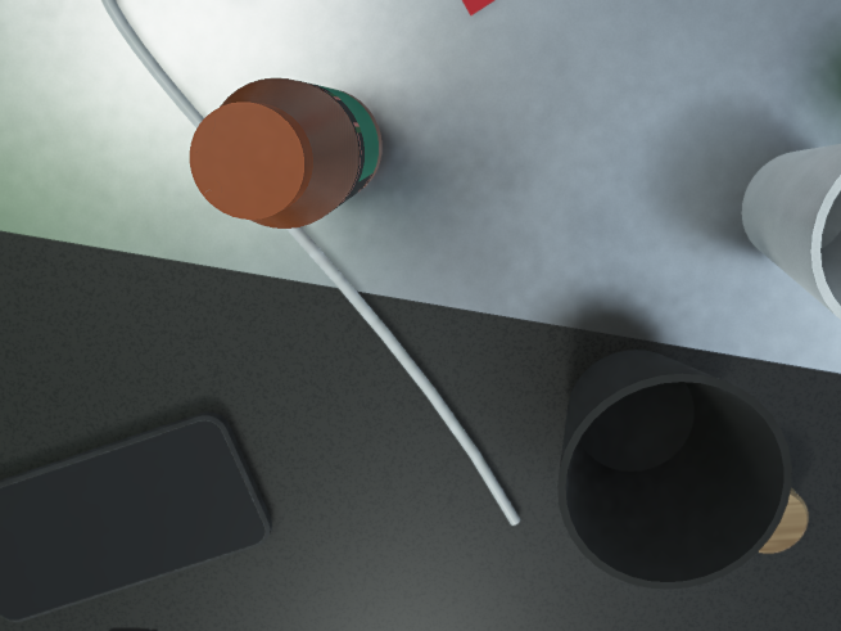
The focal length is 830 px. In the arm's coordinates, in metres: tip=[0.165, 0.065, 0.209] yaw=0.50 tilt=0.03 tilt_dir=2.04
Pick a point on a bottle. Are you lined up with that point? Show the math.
Bottle: at (284, 152)
Going straight down, the gripper lands at: (457, 307)
Gap right in the image ≈ -0.046 m
Gap up in the image ≈ 0.071 m
Image right, in the arm's axes = (cos(yaw), sin(yaw)) = (cos(0.50), sin(0.50)) = (0.878, 0.479)
Image up, in the arm's axes = (-sin(yaw), cos(yaw)) = (-0.479, 0.878)
Move = gap right × image right + gap up × image up = -0.046 × (0.878, 0.479) + 0.071 × (-0.479, 0.878) = (-0.074, 0.040) m
New position = tip + move = (0.165, 0.065) + (-0.074, 0.040) = (0.091, 0.105) m
Length of the move = √((-0.074)² + 0.040²) = 0.084 m
Lined up (within 0.02 m)? 0.084 ≥ 0.02, so no
